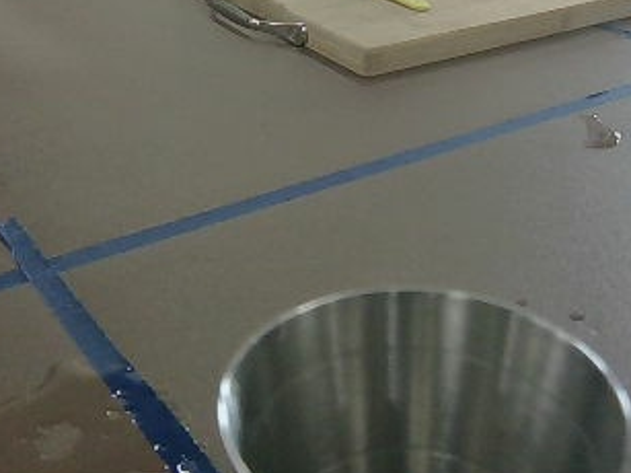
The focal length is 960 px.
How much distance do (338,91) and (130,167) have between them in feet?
0.424

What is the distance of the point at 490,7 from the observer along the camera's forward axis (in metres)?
0.572

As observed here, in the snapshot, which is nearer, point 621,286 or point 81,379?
point 81,379

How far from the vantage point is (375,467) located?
19.4cm

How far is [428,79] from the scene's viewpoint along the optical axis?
20.36 inches

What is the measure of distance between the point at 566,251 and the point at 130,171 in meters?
0.186

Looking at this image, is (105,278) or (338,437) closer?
(338,437)

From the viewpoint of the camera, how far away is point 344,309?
18.8 cm

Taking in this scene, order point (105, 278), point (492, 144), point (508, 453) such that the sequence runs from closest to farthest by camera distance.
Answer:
point (508, 453), point (105, 278), point (492, 144)

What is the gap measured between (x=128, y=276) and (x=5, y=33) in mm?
284

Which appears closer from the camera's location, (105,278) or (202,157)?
(105,278)

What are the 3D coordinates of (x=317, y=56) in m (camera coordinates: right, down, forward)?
(0.001, -0.103, 0.542)

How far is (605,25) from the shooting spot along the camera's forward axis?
60.0 centimetres

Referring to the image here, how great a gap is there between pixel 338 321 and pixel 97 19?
455 millimetres

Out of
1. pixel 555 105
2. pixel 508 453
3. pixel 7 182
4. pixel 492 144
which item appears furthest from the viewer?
pixel 555 105

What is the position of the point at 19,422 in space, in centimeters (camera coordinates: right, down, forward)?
(-8.5, 5.3, 28.2)

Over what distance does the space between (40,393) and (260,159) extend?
0.169m

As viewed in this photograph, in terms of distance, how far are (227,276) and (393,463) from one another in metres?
0.163

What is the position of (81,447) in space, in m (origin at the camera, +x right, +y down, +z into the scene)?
(-0.065, 0.058, 0.273)

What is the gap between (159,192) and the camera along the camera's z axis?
402 millimetres

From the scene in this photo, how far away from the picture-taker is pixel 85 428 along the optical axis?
280 mm

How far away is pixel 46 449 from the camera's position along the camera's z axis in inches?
10.76

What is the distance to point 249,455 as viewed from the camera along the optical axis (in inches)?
6.96
